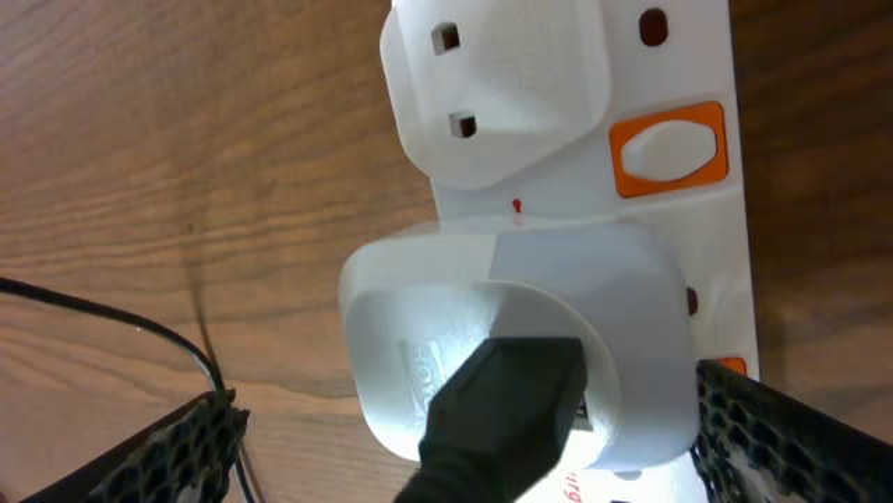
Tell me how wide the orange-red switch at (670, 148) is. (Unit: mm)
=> 15 millimetres
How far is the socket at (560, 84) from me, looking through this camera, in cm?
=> 8.9 centimetres
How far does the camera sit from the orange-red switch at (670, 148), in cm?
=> 8.8 centimetres
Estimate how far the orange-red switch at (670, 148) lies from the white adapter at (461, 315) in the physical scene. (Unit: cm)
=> 5.3 centimetres
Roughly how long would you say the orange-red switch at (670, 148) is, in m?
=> 0.022 metres
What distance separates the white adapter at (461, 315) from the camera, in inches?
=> 3.0 inches
